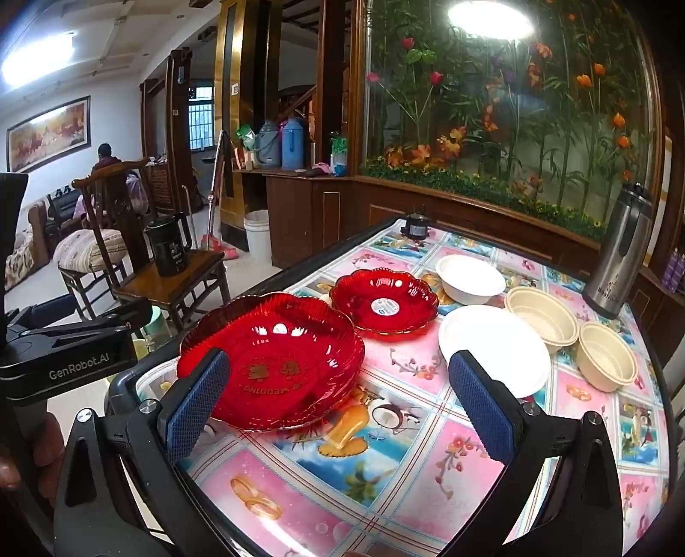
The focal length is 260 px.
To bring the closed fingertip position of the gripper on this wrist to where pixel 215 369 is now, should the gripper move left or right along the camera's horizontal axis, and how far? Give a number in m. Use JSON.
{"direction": "left", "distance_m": 0.051}

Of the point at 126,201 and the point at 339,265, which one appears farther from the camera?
the point at 126,201

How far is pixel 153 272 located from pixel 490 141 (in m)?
1.72

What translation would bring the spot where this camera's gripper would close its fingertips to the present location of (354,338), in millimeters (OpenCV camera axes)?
(16, 28, 158)

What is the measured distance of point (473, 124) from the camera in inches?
40.72

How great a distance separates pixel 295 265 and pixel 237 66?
2038mm

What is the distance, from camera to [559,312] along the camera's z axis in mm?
338

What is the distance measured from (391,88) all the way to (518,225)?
100.8 centimetres

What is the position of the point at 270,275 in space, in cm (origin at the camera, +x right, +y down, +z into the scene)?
(-50.3, -3.5, 189.2)

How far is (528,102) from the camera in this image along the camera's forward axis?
80.0 cm

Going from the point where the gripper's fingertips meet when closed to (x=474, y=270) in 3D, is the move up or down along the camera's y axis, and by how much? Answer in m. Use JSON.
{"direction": "up", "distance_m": 0.054}

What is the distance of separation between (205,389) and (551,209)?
4.862 feet

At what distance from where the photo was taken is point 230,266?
6.513ft

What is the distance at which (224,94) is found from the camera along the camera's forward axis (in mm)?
1662

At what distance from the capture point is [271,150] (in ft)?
5.39

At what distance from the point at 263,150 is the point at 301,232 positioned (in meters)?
0.67

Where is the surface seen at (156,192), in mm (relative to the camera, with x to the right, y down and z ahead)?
(-3005, -1450, 3424)

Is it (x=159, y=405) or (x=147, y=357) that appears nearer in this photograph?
(x=159, y=405)

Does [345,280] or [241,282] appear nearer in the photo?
[345,280]

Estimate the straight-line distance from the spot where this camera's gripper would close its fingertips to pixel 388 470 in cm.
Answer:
15.5

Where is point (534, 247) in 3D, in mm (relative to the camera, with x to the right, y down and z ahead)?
(980, -166, 1052)

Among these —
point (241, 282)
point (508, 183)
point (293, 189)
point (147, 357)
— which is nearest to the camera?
point (147, 357)

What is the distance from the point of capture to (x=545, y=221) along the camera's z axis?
996mm

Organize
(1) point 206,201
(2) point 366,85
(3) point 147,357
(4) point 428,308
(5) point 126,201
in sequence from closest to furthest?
(3) point 147,357, (4) point 428,308, (5) point 126,201, (2) point 366,85, (1) point 206,201

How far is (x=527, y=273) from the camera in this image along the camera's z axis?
0.52 meters

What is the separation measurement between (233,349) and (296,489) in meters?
0.20

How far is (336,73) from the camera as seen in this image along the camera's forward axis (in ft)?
4.36
